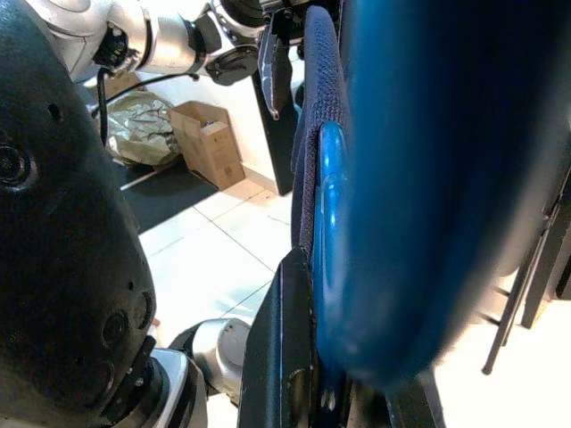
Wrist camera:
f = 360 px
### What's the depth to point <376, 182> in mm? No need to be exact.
78mm.

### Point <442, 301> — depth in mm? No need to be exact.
80mm.

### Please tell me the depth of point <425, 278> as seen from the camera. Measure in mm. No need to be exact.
79mm.

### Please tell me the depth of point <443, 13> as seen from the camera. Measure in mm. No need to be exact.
74mm.

